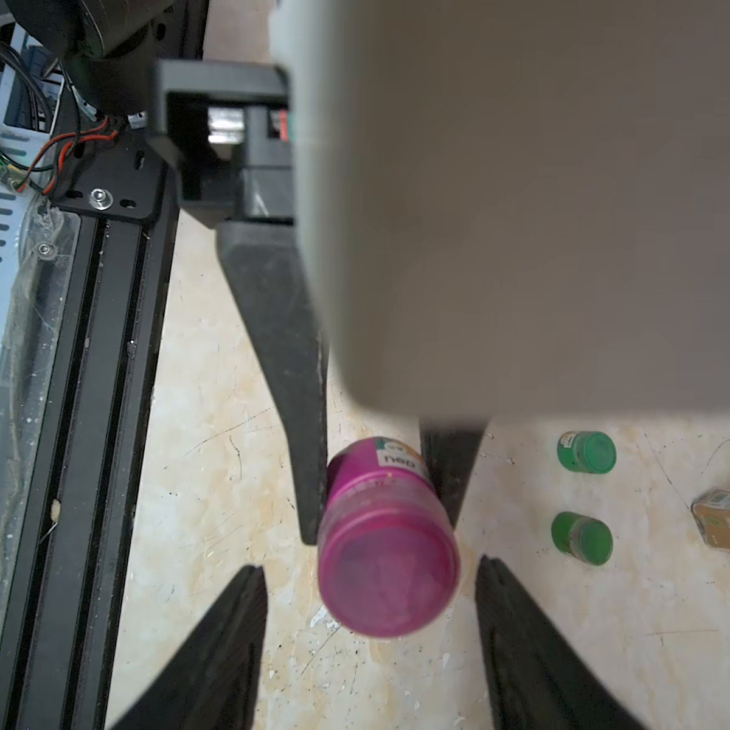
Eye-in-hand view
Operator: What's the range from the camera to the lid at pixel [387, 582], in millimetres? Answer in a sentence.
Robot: The estimated depth of the lid at pixel [387, 582] from the camera is 94 millimetres.
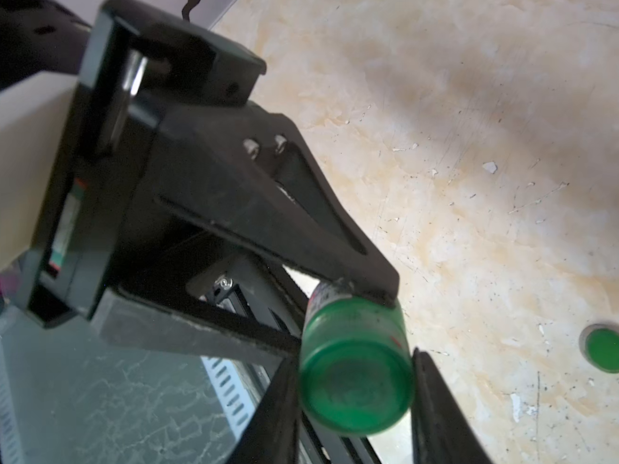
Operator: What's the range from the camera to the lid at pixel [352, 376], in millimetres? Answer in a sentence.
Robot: The estimated depth of the lid at pixel [352, 376] from the camera is 86 millimetres.
